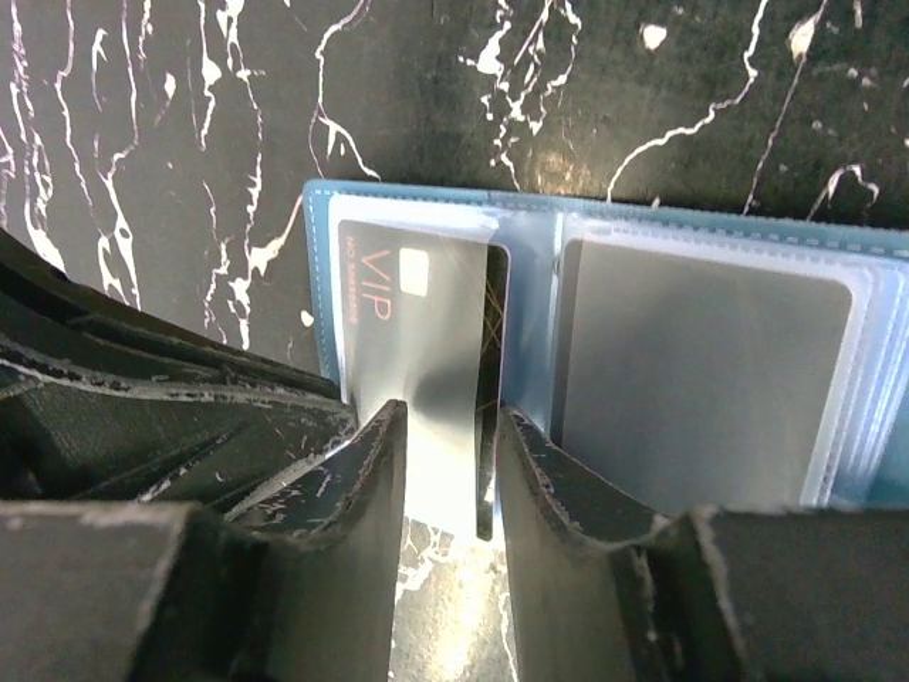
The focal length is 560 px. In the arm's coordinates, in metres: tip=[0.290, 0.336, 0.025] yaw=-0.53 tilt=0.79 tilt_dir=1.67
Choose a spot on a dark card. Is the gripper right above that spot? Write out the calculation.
Dark card: pixel (492, 385)
Spot straight below the gripper: (454, 419)
Gap right in the picture ≈ 0.010 m
Gap up in the picture ≈ 0.011 m
Picture right, in the arm's axes = (cos(yaw), sin(yaw)) = (cos(-0.53), sin(-0.53)) = (0.863, -0.506)
Picture up, in the arm's axes = (-sin(yaw), cos(yaw)) = (0.506, 0.863)
Move = gap right × picture right + gap up × picture up = 0.010 × (0.863, -0.506) + 0.011 × (0.506, 0.863) = (0.014, 0.004) m
Target = tip + move = (0.290, 0.336) + (0.014, 0.004) = (0.304, 0.340) m
Distance to move = √(0.014² + 0.004²) = 0.015 m
Lined up (within 0.02 m)? 0.015 < 0.02, so yes
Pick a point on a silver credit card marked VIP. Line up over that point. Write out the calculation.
Silver credit card marked VIP: pixel (426, 327)
Spot straight below the gripper: (454, 419)
Gap right in the picture ≈ -0.007 m
Gap up in the picture ≈ 0.025 m
Picture right, in the arm's axes = (cos(yaw), sin(yaw)) = (cos(-0.53), sin(-0.53)) = (0.863, -0.506)
Picture up, in the arm's axes = (-sin(yaw), cos(yaw)) = (0.506, 0.863)
Move = gap right × picture right + gap up × picture up = -0.007 × (0.863, -0.506) + 0.025 × (0.506, 0.863) = (0.007, 0.025) m
Target = tip + move = (0.290, 0.336) + (0.007, 0.025) = (0.297, 0.361) m
Distance to move = √(0.007² + 0.025²) = 0.026 m
Lined up to begin with (within 0.02 m)? 0.026 ≥ 0.02, so no
